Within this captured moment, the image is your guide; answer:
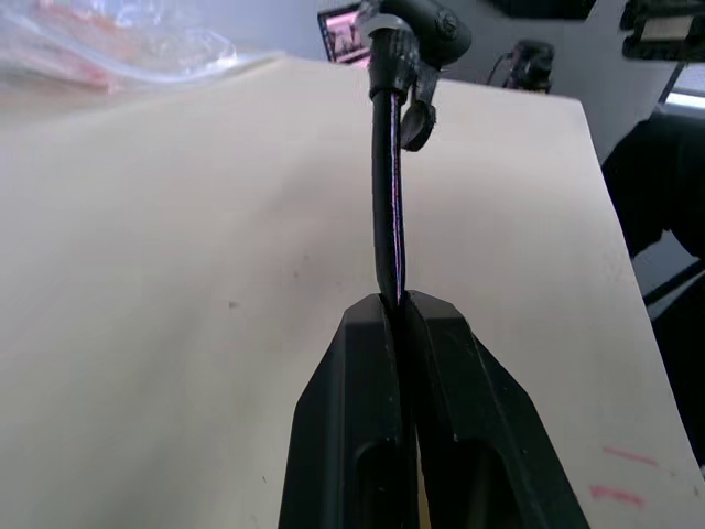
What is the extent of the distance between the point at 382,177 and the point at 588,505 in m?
0.14

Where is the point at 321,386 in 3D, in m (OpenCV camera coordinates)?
(-0.005, 0.019, 0.068)

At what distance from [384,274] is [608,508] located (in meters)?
0.13

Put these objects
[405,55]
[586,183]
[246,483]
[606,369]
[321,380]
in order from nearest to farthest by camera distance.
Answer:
[321,380] < [405,55] < [246,483] < [606,369] < [586,183]

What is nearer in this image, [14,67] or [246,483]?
[246,483]

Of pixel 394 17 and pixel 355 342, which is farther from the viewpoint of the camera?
pixel 394 17

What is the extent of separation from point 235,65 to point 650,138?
721mm

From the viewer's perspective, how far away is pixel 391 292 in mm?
93

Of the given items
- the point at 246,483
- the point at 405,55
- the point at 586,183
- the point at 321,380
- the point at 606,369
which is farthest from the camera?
the point at 586,183

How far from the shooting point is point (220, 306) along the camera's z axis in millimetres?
216

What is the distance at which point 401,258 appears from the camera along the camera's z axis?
9.6 cm

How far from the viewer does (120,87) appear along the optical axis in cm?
42.0

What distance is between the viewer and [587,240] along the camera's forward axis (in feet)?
0.92

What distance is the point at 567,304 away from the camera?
0.23 metres

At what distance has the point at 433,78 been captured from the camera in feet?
0.39

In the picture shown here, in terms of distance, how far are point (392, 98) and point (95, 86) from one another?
42.0cm

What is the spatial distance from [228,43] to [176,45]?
6.7 centimetres

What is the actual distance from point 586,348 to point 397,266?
161mm

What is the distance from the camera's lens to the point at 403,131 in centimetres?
12.3

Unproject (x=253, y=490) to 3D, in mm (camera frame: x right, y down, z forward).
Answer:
(-35, 78, 149)

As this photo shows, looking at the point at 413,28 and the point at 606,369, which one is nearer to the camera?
the point at 413,28

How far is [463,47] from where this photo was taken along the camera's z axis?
11.9 cm

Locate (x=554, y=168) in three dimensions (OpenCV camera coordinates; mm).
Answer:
(169, -82, 362)
